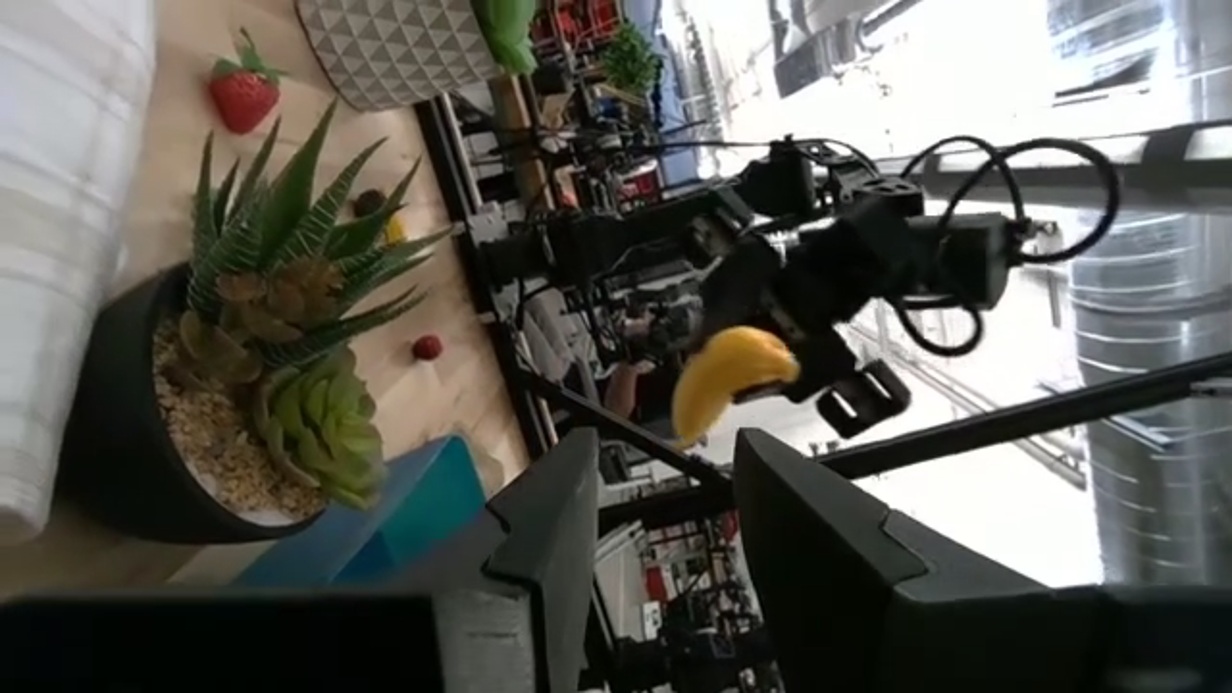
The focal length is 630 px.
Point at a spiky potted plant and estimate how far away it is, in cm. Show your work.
Location: (220, 439)
Edge pixels: (202, 541), (295, 154)
Span in pixels = sqrt((295 - 202)^2 + (541 - 154)^2) = 398 px
Physical span: about 13.2 cm
Distance = focal length * physical span / span in pixels = 630 * 13.2 / 398 = 20.9 cm
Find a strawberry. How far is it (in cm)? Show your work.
Location: (245, 95)
Edge pixels: (217, 109), (262, 64)
Span in pixels = sqrt((262 - 217)^2 + (109 - 64)^2) = 64 px
Physical span: about 3.4 cm
Distance = focal length * physical span / span in pixels = 630 * 3.4 / 64 = 33.5 cm
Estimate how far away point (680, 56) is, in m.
4.29
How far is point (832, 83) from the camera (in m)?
3.85
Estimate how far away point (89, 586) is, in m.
0.20
